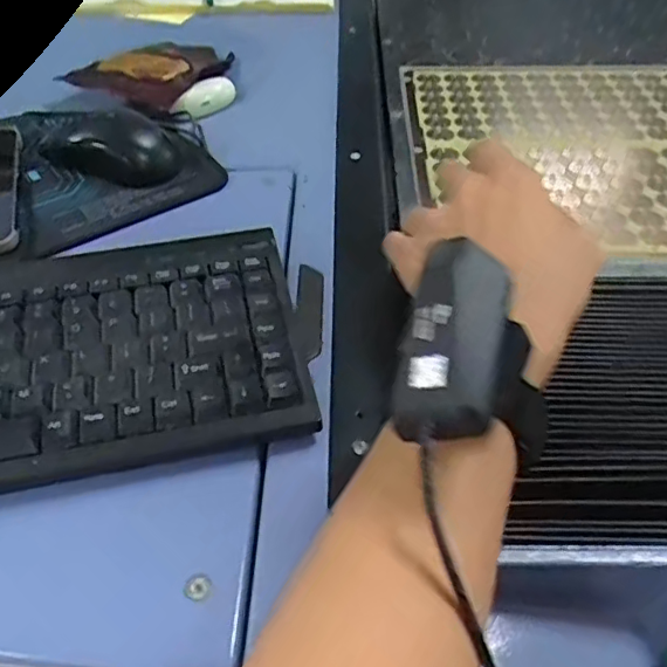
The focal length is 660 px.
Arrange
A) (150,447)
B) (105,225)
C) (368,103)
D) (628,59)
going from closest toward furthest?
1. (150,447)
2. (105,225)
3. (368,103)
4. (628,59)

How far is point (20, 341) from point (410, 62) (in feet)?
1.51

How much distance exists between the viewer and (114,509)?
27.8cm

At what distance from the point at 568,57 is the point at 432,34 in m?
0.14

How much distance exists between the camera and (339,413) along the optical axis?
32.4 cm

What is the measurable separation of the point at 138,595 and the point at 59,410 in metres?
0.10

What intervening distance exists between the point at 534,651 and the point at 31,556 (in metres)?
0.21

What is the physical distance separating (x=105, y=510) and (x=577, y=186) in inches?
14.83

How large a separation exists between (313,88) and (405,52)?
0.11 metres

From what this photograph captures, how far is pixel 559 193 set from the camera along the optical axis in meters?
0.46

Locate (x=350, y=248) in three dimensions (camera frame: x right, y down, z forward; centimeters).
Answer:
(1.1, -5.5, 42.5)

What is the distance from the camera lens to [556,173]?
0.48m

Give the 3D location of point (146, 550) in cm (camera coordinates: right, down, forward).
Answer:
(-7.7, 8.9, 26.9)

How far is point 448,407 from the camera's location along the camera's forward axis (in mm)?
202

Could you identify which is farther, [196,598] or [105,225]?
[105,225]

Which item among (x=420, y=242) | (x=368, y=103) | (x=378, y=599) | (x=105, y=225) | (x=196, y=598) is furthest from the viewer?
(x=368, y=103)

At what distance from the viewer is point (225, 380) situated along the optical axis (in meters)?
0.31

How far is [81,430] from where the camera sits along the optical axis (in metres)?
0.30

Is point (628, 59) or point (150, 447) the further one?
point (628, 59)

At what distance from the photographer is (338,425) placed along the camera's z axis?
0.32 m

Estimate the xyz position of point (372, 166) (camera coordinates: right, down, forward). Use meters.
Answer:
(0.030, -0.127, 0.501)

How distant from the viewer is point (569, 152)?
0.50 meters

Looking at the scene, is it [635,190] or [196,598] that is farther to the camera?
[635,190]
